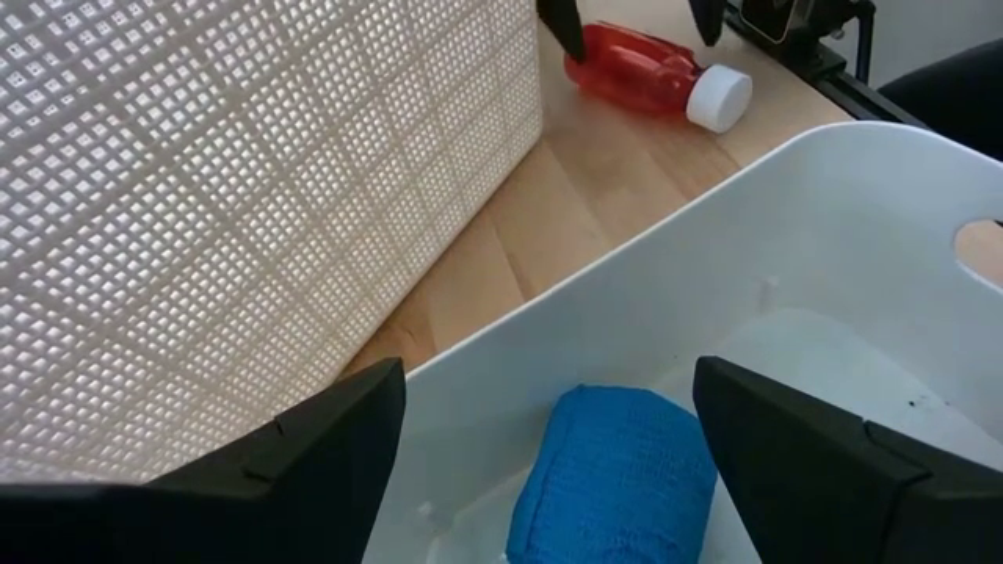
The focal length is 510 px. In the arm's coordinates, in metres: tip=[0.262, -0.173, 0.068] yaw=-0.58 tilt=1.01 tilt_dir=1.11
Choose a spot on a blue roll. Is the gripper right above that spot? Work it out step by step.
Blue roll: pixel (615, 472)
Going straight down, the gripper lands at: (570, 443)
Offset right in the picture ~ 0.011 m
Offset up in the picture ~ -0.010 m
Picture right, in the arm's axes = (cos(yaw), sin(yaw)) = (cos(-0.58), sin(-0.58)) = (0.836, -0.548)
Picture up, in the arm's axes = (-sin(yaw), cos(yaw)) = (0.548, 0.836)
Move = offset right * picture right + offset up * picture up = 0.011 * (0.836, -0.548) + (-0.010) * (0.548, 0.836) = (0.004, -0.014) m
Target = tip + move = (0.262, -0.173) + (0.004, -0.014) = (0.266, -0.187) m
Distance to move = sqrt(0.004**2 + (-0.014)**2) = 0.015 m
Lined up (within 0.02 m)? 0.015 < 0.02, so yes
